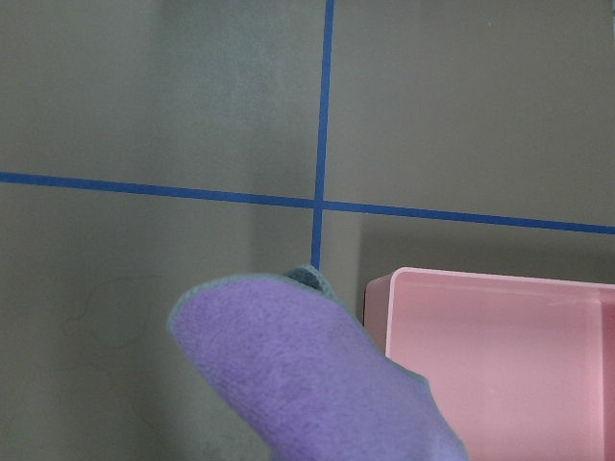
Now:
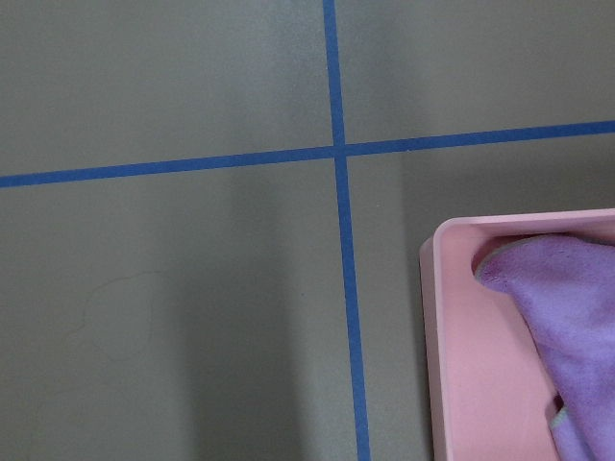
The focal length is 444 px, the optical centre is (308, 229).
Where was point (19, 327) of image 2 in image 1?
[20, 310]
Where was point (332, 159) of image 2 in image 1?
[311, 209]
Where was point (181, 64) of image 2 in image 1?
[204, 114]
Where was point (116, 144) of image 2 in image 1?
[139, 166]
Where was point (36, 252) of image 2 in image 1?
[49, 245]
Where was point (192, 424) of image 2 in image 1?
[169, 407]
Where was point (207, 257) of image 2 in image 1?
[202, 270]
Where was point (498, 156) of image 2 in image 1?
[426, 227]
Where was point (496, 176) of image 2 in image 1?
[423, 241]
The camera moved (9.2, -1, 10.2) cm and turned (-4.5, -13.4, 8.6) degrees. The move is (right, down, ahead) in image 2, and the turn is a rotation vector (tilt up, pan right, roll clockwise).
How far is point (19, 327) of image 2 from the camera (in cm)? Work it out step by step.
In image 1: (20, 310)
Lens distortion: small
Without the rotation = (20, 310) rotated by (4.5, 13.4, -8.6) degrees = (163, 298)
Shift in x = 163 - 19 = 144 px
Pixels from centre = 163 - 308 = -145 px
Depth = (focal length × move right - pixels from centre × move ahead) / shift = (444 × 9.2 - (-145) × 10.2) / 144 = (4084.8 - (-1479)) / 144 = 5563.8 / 144 = 38.6 cm
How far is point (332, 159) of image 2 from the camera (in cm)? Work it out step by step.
In image 1: (311, 209)
Lens distortion: small
Without the rotation = (311, 209) rotated by (4.5, 13.4, -8.6) degrees = (411, 165)
Shift in x = 411 - 332 = 79 px
Pixels from centre = 411 - 308 = 103 px
Depth = (focal length × move right - pixels from centre × move ahead) / shift = (444 × 9.2 - 103 × 10.2) / 79 = (4084.8 - 1050.6) / 79 = 3034.2 / 79 = 38.4 cm
